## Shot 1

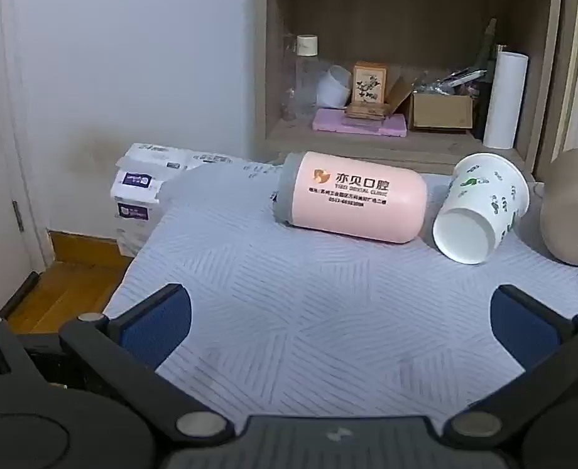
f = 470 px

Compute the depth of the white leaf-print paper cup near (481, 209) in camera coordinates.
32.8 centimetres
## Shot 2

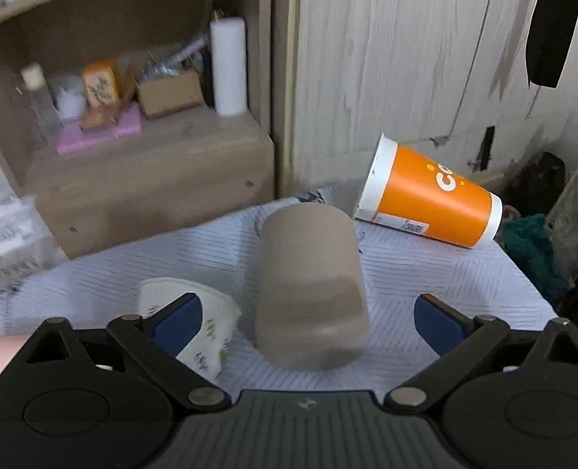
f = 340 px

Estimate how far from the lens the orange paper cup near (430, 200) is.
28.3 centimetres
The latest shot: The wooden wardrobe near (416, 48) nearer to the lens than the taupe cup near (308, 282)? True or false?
false
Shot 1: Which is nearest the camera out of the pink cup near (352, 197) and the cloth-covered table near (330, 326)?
the cloth-covered table
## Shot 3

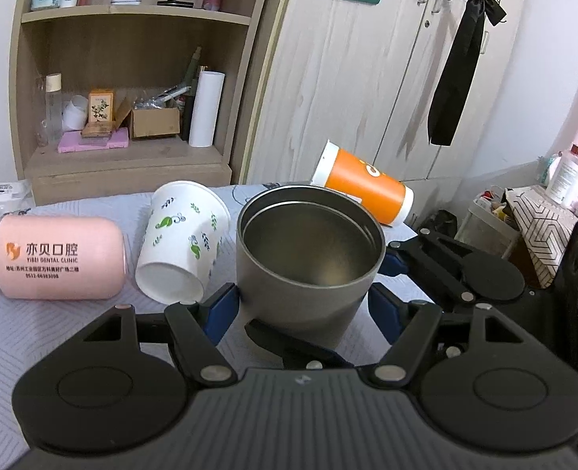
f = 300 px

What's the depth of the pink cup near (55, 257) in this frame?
14.9 centimetres
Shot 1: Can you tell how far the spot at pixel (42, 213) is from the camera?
144.0 centimetres
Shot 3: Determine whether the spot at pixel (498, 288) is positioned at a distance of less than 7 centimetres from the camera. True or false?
false
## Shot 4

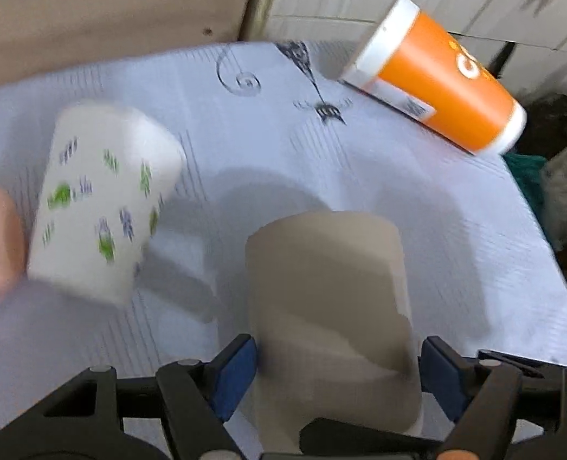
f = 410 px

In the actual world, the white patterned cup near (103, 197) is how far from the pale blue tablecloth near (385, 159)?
19.9 centimetres
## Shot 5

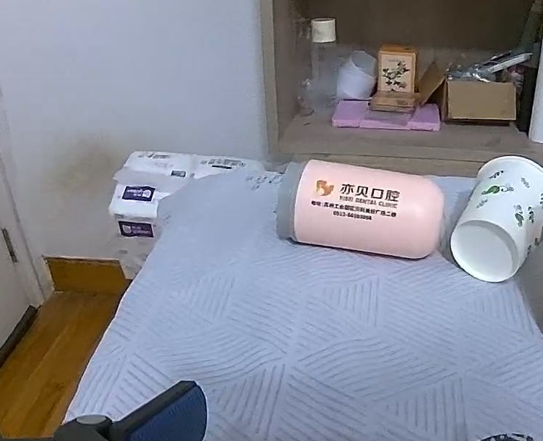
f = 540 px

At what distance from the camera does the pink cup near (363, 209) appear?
36.8 centimetres
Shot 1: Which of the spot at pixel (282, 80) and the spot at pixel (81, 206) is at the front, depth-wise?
the spot at pixel (282, 80)
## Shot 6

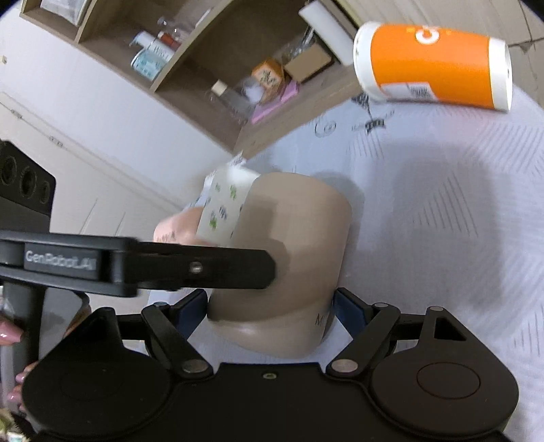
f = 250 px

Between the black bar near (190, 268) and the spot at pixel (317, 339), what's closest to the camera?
the black bar near (190, 268)
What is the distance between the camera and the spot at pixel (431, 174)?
15.4 centimetres
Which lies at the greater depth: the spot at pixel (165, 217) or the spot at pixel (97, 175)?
the spot at pixel (165, 217)
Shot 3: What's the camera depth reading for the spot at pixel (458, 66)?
58.8 centimetres
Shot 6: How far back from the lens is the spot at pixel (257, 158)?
36.0 centimetres
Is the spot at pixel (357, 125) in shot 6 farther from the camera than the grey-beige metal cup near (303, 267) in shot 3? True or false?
true
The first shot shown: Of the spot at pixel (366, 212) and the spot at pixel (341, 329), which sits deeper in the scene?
the spot at pixel (366, 212)
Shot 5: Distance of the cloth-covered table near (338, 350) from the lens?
31.3 centimetres
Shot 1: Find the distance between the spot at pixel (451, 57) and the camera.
92.4 centimetres
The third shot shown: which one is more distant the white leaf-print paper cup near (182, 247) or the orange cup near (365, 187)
the orange cup
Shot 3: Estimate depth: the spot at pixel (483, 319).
7.8 centimetres
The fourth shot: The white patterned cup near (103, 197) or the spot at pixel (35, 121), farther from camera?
the spot at pixel (35, 121)
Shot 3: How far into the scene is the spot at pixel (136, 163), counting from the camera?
53.7 centimetres
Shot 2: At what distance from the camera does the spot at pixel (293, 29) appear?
42.4 centimetres
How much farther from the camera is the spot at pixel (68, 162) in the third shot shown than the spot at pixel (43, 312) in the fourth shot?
29.2 centimetres
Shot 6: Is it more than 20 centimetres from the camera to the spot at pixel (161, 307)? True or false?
false
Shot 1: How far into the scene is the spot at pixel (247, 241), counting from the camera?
38.0 centimetres
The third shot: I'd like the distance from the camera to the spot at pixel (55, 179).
44.2 centimetres
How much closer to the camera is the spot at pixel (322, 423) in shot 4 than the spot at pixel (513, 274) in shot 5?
22.4 centimetres
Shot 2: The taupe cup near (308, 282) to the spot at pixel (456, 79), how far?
59.8 centimetres
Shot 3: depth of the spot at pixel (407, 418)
4.6 centimetres
